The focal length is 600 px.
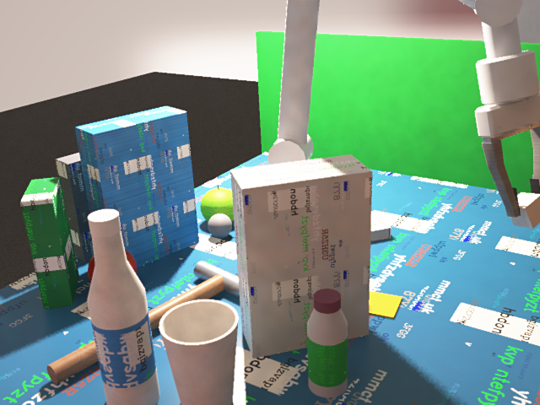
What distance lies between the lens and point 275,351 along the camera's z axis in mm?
756

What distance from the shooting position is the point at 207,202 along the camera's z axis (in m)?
1.088

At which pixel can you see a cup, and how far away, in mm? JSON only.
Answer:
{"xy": [205, 360], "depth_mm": 619}

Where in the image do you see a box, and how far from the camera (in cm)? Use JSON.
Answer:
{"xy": [51, 241], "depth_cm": 84.3}

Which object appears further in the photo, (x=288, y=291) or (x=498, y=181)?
(x=498, y=181)

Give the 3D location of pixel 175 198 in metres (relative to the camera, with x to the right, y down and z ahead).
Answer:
(-0.155, -0.006, 0.996)

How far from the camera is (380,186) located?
1.260m

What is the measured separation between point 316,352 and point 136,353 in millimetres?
194

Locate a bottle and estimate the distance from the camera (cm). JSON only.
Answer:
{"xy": [120, 318], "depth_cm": 62.0}

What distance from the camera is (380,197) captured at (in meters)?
1.206

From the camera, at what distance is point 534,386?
68.3 centimetres

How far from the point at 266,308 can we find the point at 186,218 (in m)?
0.339

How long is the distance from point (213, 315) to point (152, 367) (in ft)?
0.285

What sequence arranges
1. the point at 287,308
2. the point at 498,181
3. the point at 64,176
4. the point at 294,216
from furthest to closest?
the point at 64,176, the point at 498,181, the point at 287,308, the point at 294,216

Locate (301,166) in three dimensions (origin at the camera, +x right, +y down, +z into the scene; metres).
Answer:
(0.038, -0.043, 0.721)

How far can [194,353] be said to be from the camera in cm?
61.2

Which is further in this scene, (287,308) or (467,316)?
(467,316)

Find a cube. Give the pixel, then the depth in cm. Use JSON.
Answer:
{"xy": [530, 210], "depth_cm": 80.9}

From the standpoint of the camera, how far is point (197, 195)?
1.261m

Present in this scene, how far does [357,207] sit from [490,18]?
29.7cm

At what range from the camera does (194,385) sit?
2.085 ft
